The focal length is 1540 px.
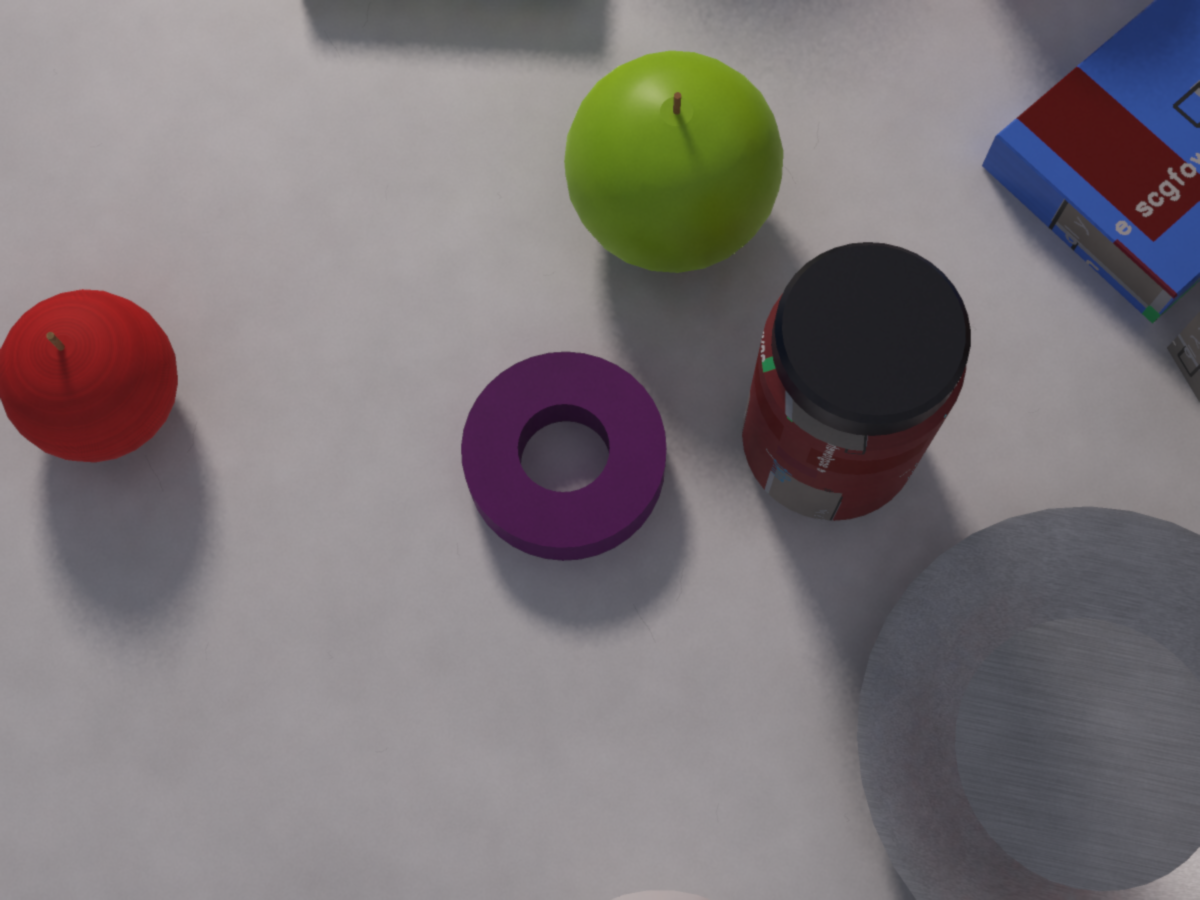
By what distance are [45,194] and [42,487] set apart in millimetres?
117

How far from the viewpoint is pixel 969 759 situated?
1.690 feet

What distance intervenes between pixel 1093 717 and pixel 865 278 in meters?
0.177

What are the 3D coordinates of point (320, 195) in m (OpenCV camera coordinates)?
(-0.106, -0.097, 0.587)

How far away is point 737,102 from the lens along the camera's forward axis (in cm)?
52.1

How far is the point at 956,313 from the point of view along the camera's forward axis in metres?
0.454

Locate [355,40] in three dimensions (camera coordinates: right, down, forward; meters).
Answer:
(-0.096, -0.161, 0.607)

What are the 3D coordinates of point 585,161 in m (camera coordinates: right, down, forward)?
(-0.005, -0.098, 0.526)

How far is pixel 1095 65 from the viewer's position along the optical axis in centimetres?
57.1

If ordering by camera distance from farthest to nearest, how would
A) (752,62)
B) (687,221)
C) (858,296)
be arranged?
1. (752,62)
2. (687,221)
3. (858,296)

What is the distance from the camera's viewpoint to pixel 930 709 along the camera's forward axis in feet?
1.691

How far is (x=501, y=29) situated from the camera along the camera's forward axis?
0.608 m

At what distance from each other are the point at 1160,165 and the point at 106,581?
40.5cm

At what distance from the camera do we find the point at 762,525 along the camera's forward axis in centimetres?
54.5

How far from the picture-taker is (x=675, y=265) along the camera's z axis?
54.0cm

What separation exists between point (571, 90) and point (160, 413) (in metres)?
0.201

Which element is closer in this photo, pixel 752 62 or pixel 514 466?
pixel 514 466

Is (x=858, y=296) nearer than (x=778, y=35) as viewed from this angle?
Yes

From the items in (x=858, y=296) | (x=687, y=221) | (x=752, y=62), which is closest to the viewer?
(x=858, y=296)

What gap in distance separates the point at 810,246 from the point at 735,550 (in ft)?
0.397

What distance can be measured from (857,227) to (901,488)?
0.106 m

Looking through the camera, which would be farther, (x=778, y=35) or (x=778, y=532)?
(x=778, y=35)

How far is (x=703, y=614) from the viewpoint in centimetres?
53.6
